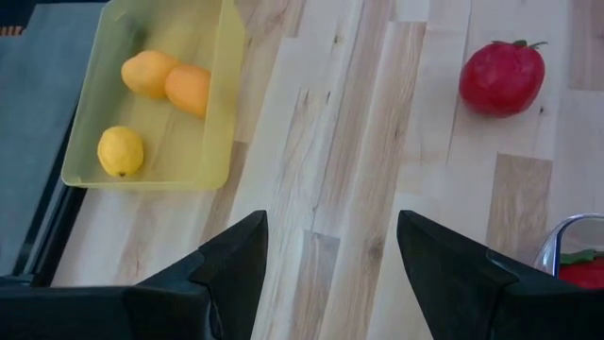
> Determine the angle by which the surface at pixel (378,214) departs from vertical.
90 deg.
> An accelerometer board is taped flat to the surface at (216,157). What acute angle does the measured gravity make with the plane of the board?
6 deg.
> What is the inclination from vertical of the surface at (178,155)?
89 deg.
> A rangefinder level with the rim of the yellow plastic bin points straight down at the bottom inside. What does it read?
6.5 cm.
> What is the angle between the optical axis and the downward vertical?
22 deg.
